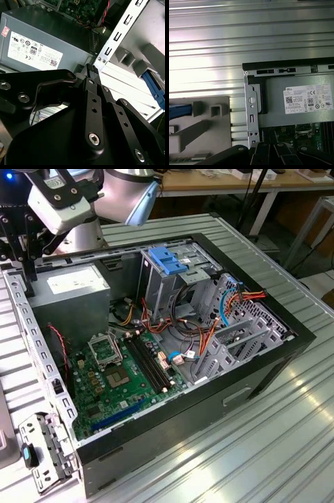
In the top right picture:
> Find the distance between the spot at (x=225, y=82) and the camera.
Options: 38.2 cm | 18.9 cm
38.2 cm
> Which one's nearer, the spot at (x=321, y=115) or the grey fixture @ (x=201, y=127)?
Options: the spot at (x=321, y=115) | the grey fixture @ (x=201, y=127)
the spot at (x=321, y=115)
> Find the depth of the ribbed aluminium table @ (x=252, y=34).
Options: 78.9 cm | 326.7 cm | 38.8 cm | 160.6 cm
38.8 cm
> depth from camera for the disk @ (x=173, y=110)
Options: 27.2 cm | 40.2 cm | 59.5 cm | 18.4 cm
27.2 cm
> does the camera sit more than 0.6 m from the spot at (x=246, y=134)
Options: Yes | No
No
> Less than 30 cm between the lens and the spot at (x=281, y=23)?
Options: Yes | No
No
